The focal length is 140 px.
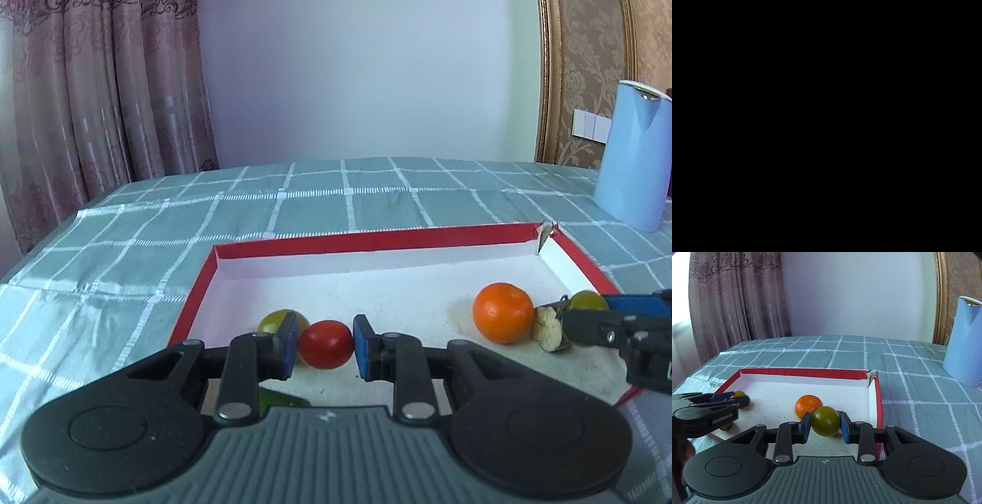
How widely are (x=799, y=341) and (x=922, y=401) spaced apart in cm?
47.9

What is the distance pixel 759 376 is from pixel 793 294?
110.0 centimetres

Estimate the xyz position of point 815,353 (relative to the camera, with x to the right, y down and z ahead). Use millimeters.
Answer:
(-32, -90, 448)

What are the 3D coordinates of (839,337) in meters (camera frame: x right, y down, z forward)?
(0.052, -0.176, 0.562)

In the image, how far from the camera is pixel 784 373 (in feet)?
1.00

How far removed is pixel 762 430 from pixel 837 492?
6.0cm

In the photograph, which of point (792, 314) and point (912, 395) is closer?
point (912, 395)

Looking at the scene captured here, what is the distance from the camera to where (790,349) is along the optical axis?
49.4 centimetres

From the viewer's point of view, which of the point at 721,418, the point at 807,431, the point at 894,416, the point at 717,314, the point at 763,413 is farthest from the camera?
the point at 717,314

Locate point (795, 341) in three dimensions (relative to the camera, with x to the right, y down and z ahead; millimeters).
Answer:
(-126, -164, 567)

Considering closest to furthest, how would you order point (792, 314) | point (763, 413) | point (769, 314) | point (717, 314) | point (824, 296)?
point (763, 413)
point (717, 314)
point (824, 296)
point (769, 314)
point (792, 314)

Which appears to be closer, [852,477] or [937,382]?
[852,477]

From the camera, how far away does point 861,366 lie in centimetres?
36.0

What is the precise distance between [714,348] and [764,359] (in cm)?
68.7

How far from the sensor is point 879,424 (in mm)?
174

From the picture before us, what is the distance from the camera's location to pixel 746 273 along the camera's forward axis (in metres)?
0.70

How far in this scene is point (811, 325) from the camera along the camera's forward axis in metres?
1.20

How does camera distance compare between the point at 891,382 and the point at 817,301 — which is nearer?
the point at 891,382

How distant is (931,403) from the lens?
226 millimetres

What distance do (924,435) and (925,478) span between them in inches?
7.27

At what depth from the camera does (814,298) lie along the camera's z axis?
104.3cm

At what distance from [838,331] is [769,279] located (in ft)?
2.54

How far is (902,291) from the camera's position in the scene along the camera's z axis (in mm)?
716
